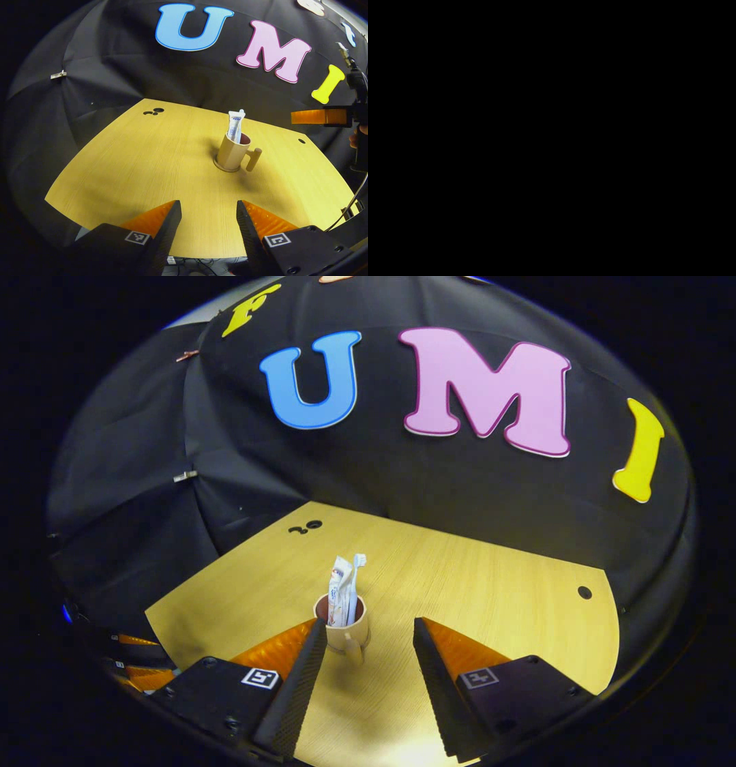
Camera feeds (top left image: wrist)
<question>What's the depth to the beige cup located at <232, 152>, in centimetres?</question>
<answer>36.1 cm</answer>
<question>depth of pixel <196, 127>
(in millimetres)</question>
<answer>580 mm</answer>
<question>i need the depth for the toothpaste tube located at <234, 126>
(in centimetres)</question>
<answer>35.5 cm</answer>
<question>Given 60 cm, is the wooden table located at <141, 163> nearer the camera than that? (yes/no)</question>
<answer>yes</answer>
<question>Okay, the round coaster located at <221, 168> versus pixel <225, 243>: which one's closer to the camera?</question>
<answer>pixel <225, 243></answer>
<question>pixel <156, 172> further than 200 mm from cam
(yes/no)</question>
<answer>yes</answer>
